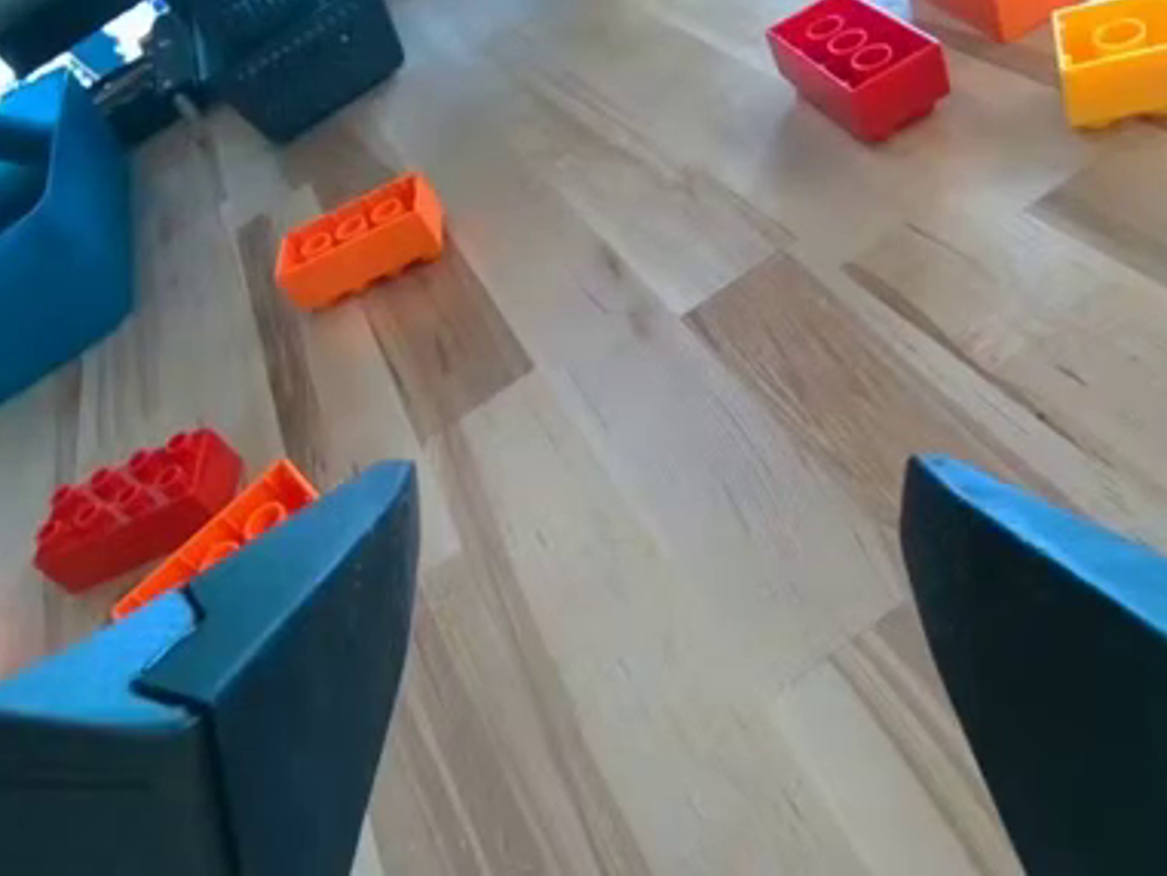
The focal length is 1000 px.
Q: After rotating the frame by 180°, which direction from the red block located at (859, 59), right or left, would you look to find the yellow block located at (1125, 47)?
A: left
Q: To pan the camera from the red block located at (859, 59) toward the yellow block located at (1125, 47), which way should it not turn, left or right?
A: left
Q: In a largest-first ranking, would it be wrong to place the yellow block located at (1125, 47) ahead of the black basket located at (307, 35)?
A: yes
